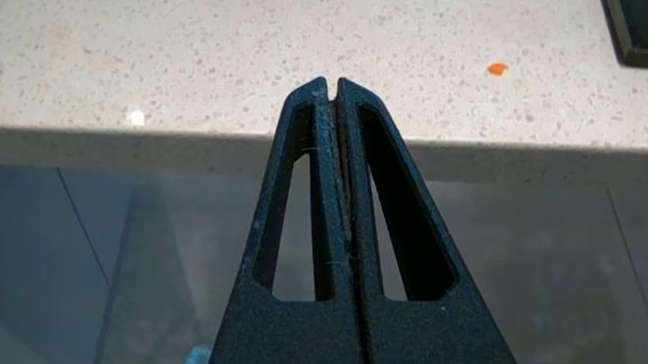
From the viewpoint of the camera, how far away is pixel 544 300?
1118 millimetres

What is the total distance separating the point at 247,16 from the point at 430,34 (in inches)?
4.14

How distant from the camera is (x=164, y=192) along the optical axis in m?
1.176

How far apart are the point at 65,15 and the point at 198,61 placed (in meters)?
0.088

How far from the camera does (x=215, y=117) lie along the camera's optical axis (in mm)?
326

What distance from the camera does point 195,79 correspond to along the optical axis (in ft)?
1.112

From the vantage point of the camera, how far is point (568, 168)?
0.347 metres

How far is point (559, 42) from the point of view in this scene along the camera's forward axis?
0.370 m

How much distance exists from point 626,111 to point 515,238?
0.861 m

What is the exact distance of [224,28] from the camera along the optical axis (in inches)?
14.23

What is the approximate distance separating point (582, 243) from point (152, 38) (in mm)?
1008

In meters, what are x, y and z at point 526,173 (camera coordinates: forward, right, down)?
(0.351, 0.106, -0.005)

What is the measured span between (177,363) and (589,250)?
28.52 inches

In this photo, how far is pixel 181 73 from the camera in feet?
1.116

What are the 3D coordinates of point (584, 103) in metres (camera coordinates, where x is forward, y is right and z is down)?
(0.346, 0.135, -0.041)

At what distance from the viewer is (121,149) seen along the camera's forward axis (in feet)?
1.083

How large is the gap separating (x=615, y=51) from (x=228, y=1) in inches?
8.70

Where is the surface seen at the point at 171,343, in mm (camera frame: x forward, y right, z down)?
(1026, -242, 254)
